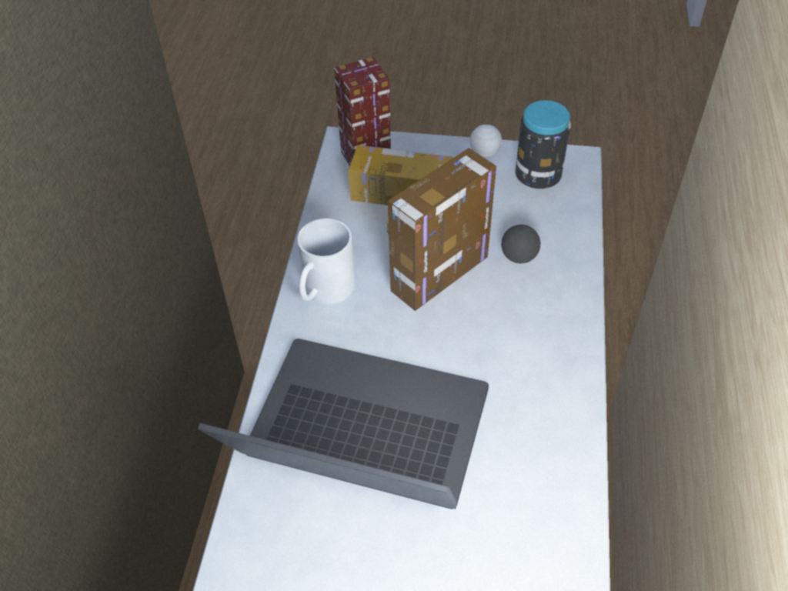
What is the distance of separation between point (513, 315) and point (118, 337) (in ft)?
2.36

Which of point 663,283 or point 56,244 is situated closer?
point 56,244

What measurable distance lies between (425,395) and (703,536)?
0.48 meters

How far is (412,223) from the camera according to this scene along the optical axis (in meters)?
1.29

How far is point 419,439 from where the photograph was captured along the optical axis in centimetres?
126.9

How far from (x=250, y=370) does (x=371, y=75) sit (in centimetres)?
119.4

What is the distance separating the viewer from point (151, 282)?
173.3 cm

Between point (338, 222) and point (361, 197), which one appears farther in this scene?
point (361, 197)

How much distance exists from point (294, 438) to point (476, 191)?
0.46 metres

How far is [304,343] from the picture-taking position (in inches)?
54.51

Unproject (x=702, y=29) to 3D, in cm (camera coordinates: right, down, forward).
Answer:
(124.4, -107.0, 353.2)

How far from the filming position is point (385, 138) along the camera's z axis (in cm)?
161.9

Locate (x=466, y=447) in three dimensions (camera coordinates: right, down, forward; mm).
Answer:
(104, 218, 1260)

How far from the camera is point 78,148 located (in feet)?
4.52

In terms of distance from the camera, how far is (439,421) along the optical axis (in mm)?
1288

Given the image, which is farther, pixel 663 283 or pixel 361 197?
pixel 663 283

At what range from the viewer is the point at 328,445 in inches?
49.80

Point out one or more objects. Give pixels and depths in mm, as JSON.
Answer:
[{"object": "box", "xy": [440, 228], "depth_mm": 1340}]
